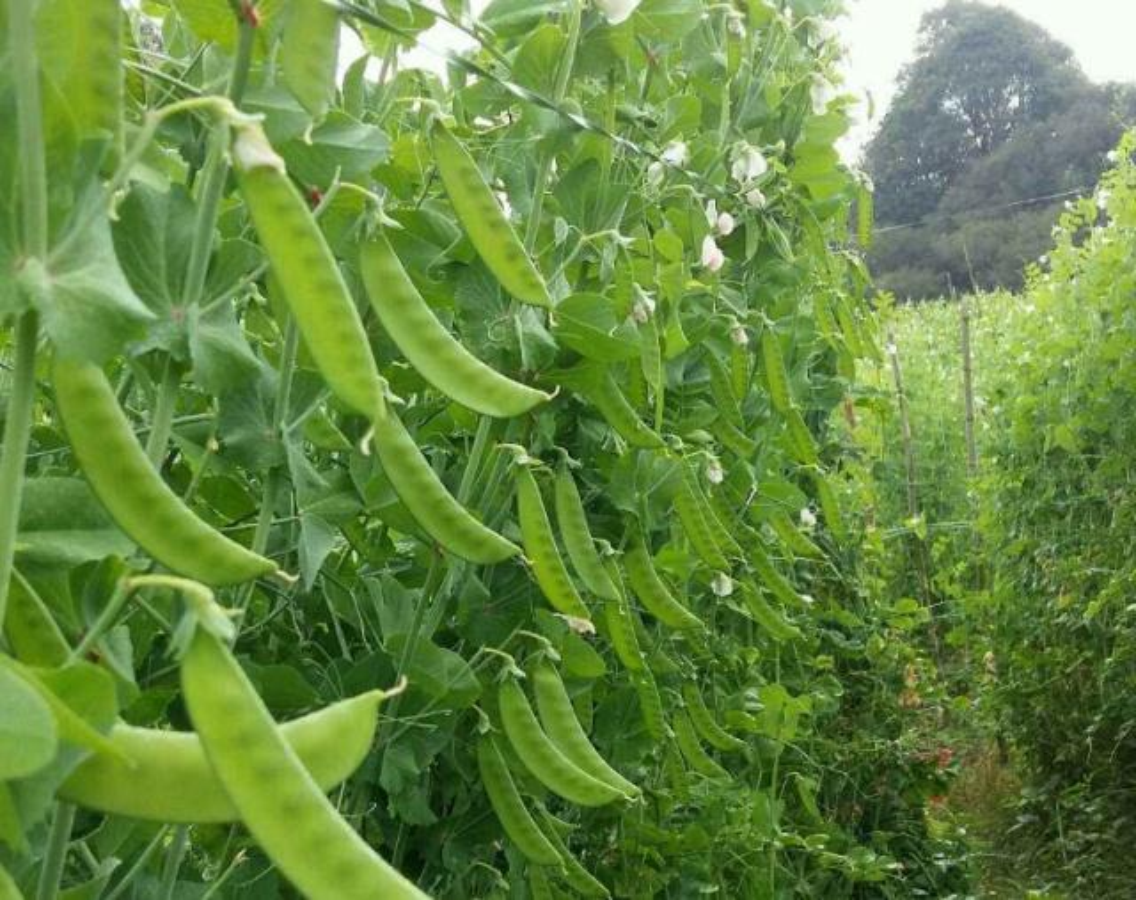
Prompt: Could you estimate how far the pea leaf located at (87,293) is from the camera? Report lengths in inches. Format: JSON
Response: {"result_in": 19.3}

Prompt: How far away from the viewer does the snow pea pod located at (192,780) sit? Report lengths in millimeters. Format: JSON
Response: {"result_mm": 518}

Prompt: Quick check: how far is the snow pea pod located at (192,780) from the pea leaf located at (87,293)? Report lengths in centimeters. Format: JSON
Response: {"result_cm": 12.6}

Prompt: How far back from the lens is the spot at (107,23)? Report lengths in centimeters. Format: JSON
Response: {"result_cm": 52.5}

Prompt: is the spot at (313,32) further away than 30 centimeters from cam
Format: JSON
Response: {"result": true}

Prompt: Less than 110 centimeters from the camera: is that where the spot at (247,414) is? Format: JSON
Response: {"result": true}

